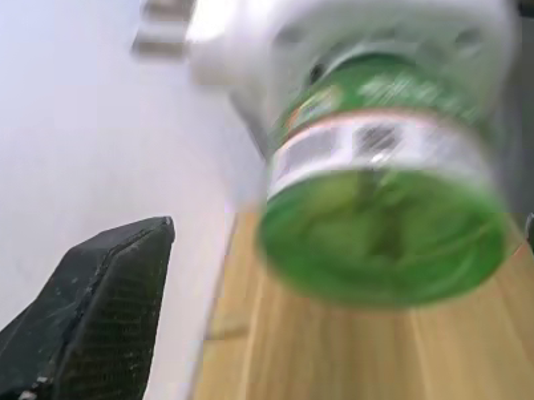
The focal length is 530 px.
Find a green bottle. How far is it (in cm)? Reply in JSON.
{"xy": [357, 144], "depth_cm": 8.8}
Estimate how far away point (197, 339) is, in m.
0.47
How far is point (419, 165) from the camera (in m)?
0.09
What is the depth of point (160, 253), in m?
0.09
